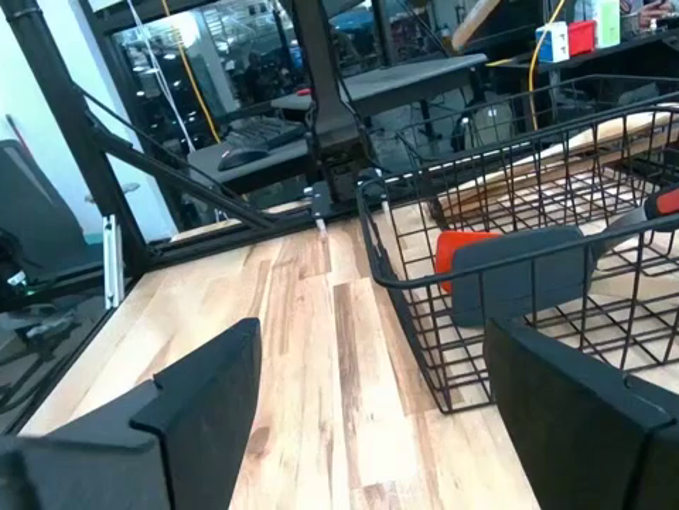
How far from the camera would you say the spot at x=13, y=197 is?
83.5 inches

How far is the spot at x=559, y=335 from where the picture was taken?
14.1 inches

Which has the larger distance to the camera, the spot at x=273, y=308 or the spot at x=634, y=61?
The spot at x=634, y=61

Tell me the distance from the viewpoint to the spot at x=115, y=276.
27.3 inches

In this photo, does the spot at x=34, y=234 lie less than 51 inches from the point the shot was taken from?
No

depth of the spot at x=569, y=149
20.5 inches

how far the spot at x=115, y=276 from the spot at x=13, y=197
74.1 inches

